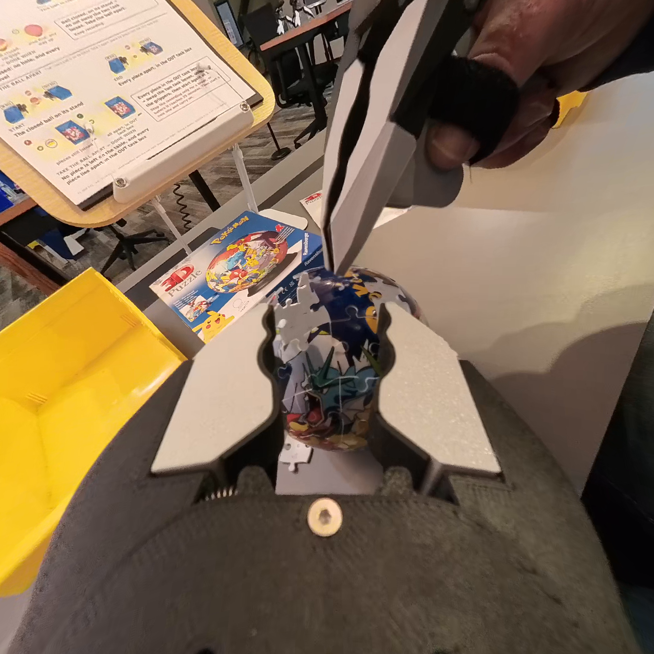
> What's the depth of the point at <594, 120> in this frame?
392mm.
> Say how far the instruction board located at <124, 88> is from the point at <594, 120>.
639mm.
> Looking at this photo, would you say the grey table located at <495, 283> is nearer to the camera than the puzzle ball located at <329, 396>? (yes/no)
No.
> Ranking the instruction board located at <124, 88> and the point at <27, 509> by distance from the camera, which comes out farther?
The instruction board located at <124, 88>.
